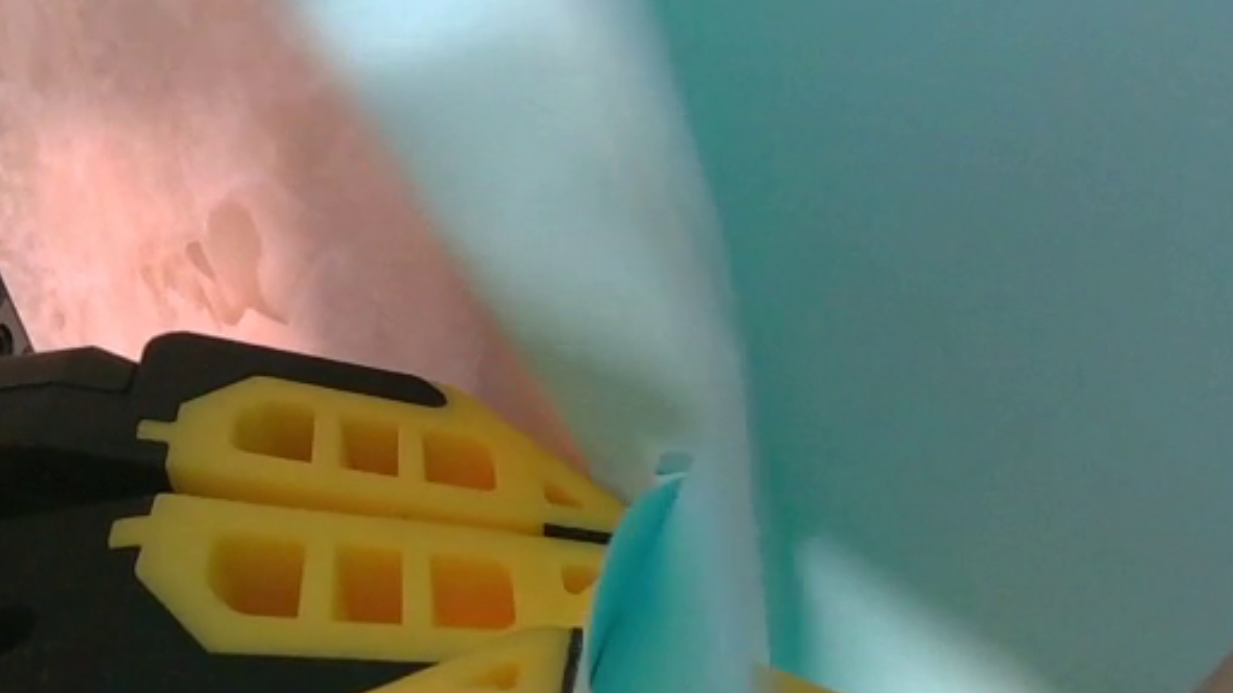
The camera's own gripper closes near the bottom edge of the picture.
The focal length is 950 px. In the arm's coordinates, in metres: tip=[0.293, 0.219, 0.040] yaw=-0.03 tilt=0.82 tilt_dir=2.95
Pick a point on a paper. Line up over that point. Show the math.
Paper: at (977, 212)
Where the gripper would land: (778, 557)
Offset right in the picture ≈ 0.019 m
Offset up in the picture ≈ 0.046 m
Picture right, in the arm's axes = (cos(yaw), sin(yaw)) = (cos(-0.03), sin(-0.03)) = (1.000, -0.030)
Picture up, in the arm's axes = (-sin(yaw), cos(yaw)) = (0.030, 1.000)
Move = offset right * picture right + offset up * picture up = 0.019 * (1.000, -0.030) + 0.046 * (0.030, 1.000) = (0.020, 0.045) m
New position = tip + move = (0.293, 0.219) + (0.020, 0.045) = (0.313, 0.264) m
Distance to move = sqrt(0.020^2 + 0.045^2) = 0.049 m
Lined up before moving (within 0.02 m)? 0.049 >= 0.02, so no
